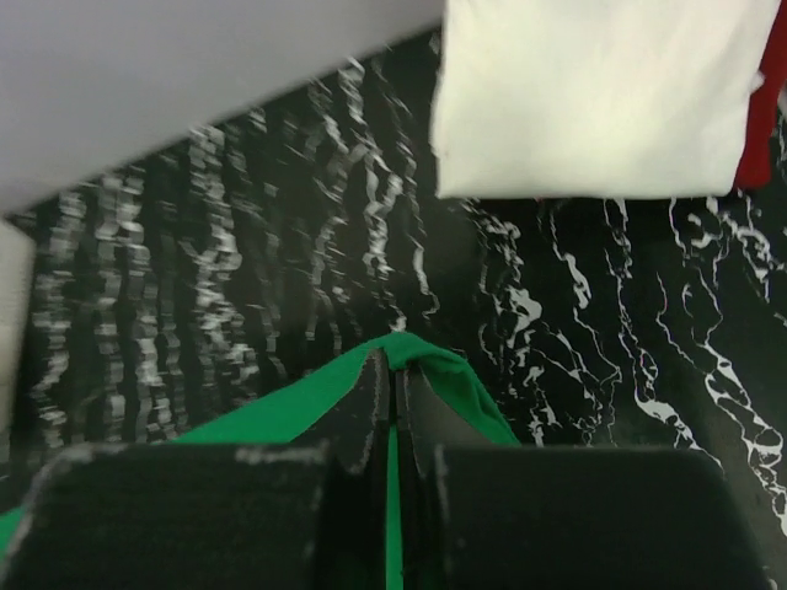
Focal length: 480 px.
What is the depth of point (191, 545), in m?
0.030
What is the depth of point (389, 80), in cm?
55.9
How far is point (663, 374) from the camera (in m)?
0.403
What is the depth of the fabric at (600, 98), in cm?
34.4
